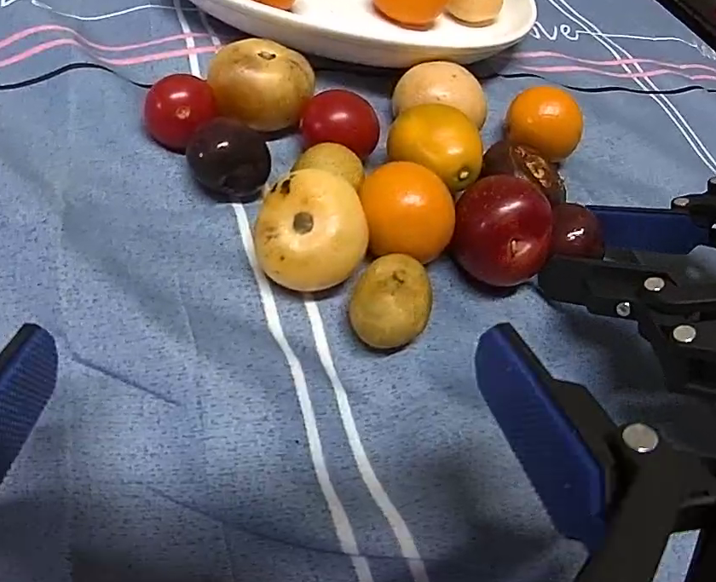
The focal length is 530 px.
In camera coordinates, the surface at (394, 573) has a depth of 127 millimetres.
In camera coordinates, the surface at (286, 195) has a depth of 155 millimetres.
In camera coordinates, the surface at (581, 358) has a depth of 184 millimetres.
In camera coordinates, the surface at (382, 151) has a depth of 223 millimetres.
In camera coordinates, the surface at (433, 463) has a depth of 147 millimetres.
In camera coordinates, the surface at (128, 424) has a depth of 133 millimetres.
